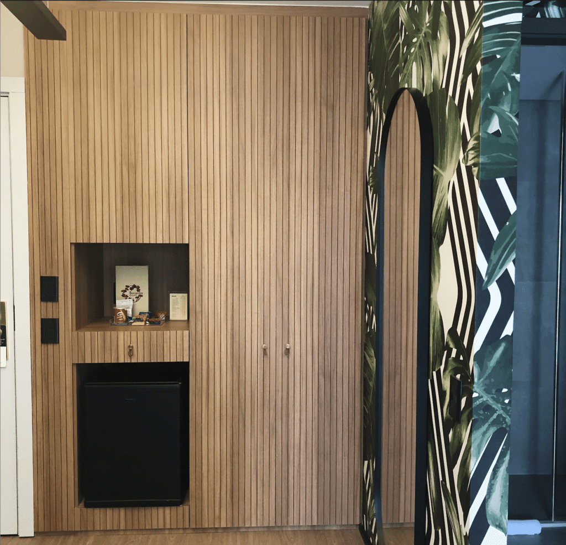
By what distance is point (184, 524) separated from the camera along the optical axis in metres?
2.50

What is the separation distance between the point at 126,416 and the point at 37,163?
1342 millimetres

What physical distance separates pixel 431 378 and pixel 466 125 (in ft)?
2.58

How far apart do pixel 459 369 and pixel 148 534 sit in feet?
6.46

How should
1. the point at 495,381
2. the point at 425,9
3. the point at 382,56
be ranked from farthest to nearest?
the point at 382,56, the point at 425,9, the point at 495,381

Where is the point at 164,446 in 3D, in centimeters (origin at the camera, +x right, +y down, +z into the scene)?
(-60, 89, 248)

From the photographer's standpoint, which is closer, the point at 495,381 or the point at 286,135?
the point at 495,381

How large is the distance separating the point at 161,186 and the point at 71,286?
2.21 ft

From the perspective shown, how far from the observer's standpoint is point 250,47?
7.93ft

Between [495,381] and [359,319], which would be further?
[359,319]

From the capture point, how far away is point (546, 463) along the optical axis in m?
1.89

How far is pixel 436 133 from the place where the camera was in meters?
1.53

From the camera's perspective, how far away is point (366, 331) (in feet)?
8.16

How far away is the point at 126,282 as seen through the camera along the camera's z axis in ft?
8.98

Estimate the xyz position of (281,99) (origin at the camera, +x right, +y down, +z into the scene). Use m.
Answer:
(-0.01, -0.87, 2.45)

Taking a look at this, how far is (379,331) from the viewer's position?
2.19 m

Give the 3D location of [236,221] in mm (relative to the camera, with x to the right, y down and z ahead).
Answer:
(-237, -261, 2467)

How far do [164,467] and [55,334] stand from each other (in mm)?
873

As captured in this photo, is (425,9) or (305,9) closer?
(425,9)

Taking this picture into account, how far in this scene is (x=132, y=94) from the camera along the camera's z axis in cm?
241

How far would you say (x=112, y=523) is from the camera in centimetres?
249

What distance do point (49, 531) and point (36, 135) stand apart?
2015 millimetres

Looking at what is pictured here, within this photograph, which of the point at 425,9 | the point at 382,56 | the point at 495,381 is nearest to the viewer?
the point at 495,381
